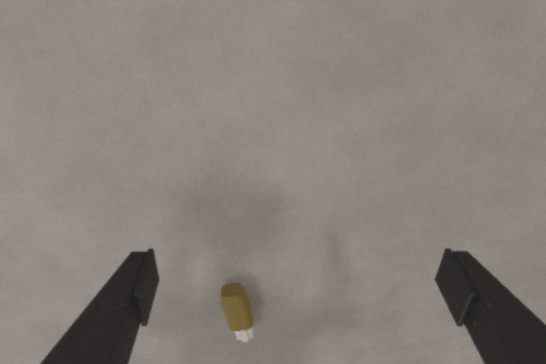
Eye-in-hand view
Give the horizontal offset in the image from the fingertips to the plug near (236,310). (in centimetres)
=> From here, 2.4 cm to the left.
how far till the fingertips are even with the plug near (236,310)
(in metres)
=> 0.096 m more.
